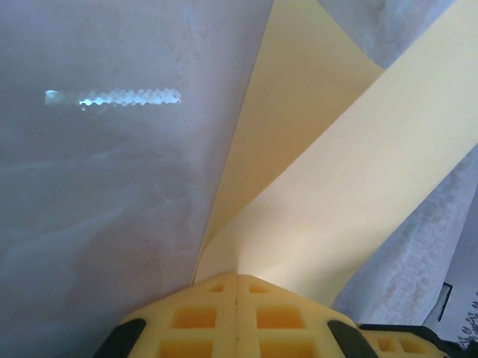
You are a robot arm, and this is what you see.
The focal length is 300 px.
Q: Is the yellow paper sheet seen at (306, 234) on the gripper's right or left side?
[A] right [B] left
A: [A]
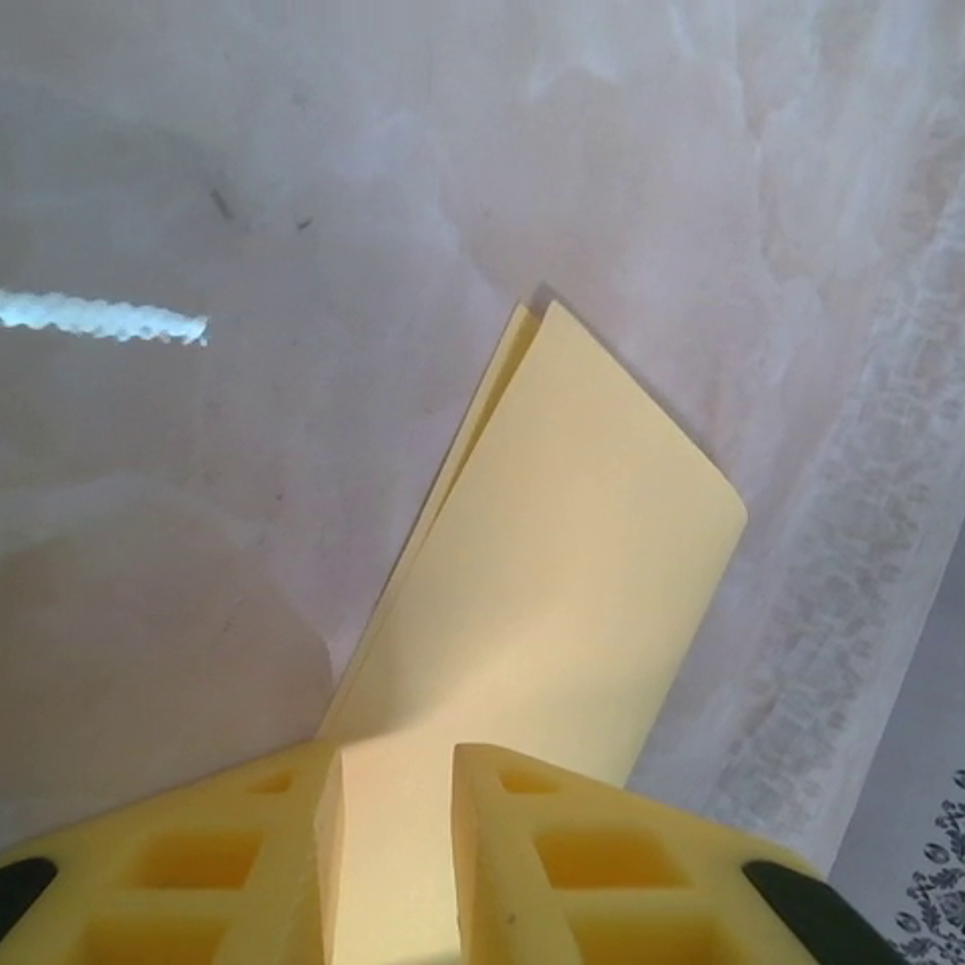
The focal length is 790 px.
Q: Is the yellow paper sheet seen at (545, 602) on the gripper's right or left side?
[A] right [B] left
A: [A]
